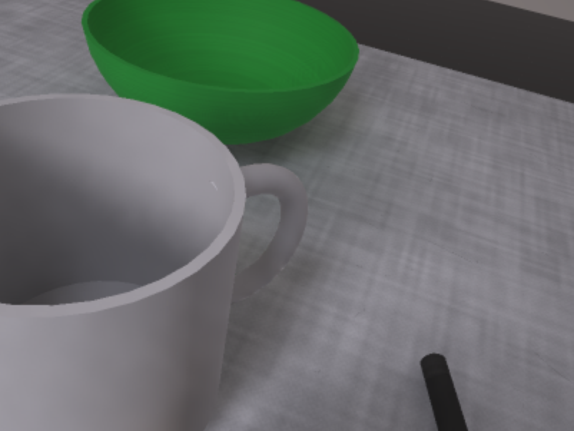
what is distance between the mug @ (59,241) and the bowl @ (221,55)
It comes to 8.8 inches.
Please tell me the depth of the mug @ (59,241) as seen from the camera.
7.8 inches, roughly.
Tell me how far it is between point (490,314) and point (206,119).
They're about 6.4 inches apart.
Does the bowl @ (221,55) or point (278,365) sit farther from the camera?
The more distant is the bowl @ (221,55).
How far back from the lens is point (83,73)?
About 14.1 inches from the camera.
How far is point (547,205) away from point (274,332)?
Best guess: 7.9 inches.
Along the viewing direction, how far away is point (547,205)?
The camera is 12.8 inches from point (547,205).
